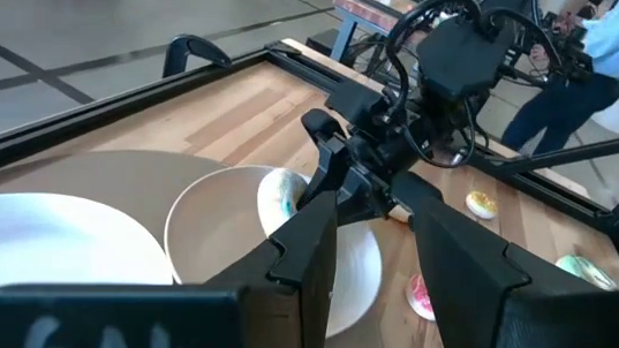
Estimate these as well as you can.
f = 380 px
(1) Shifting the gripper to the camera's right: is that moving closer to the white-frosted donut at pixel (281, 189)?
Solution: no
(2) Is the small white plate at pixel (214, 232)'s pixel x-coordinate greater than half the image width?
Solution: no
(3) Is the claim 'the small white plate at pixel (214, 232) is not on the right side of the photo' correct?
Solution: yes
